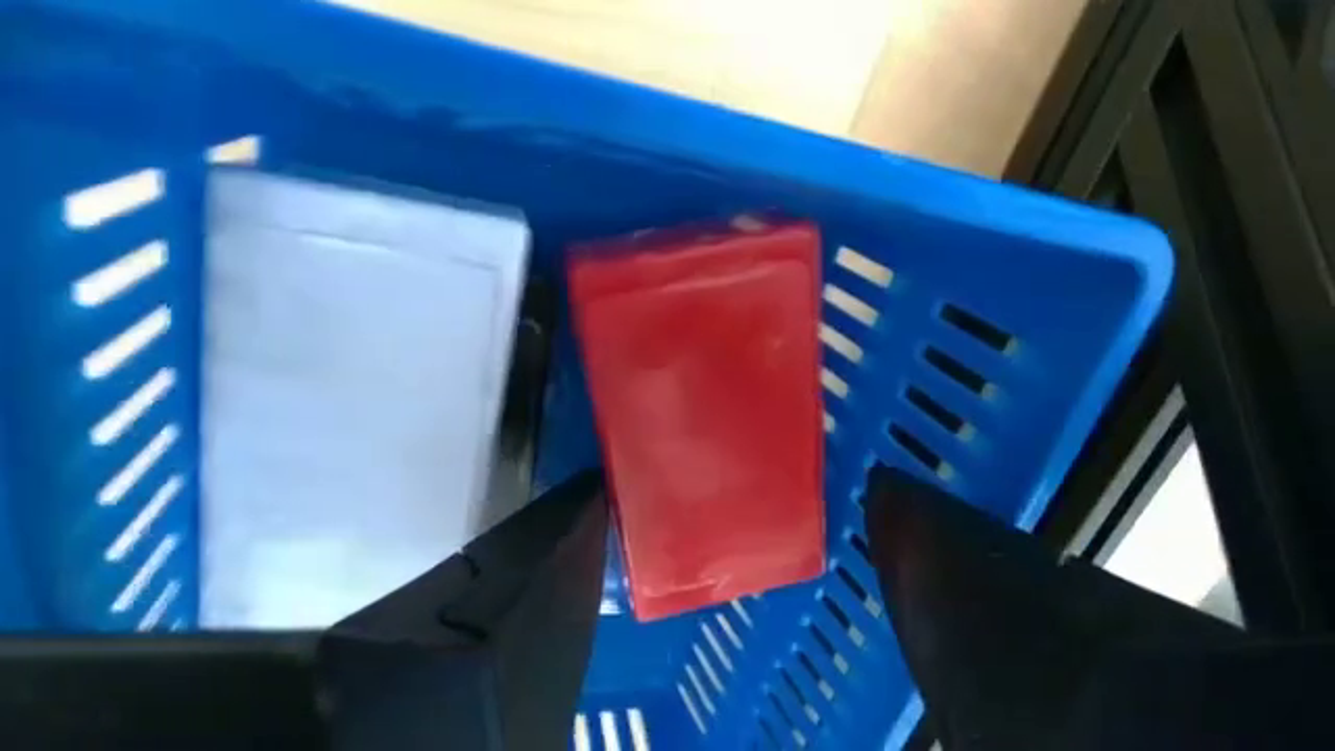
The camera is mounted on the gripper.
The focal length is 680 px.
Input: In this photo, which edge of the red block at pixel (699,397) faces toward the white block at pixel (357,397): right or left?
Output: Left
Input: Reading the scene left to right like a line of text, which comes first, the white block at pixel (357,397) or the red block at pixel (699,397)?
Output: The white block
